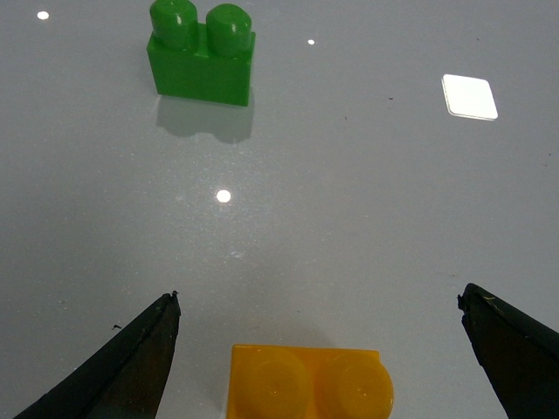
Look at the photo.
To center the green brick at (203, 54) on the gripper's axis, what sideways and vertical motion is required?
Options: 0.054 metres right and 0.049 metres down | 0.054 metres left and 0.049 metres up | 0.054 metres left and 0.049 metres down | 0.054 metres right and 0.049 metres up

0.054 metres left and 0.049 metres up

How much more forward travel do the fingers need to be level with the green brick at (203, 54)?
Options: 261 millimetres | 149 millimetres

149 millimetres

